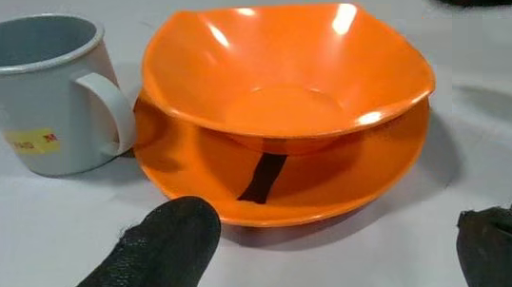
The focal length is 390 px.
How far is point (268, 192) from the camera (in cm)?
24.8
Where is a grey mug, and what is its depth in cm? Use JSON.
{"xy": [53, 91], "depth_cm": 22.3}
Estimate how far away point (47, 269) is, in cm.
21.7
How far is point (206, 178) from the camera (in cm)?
25.6
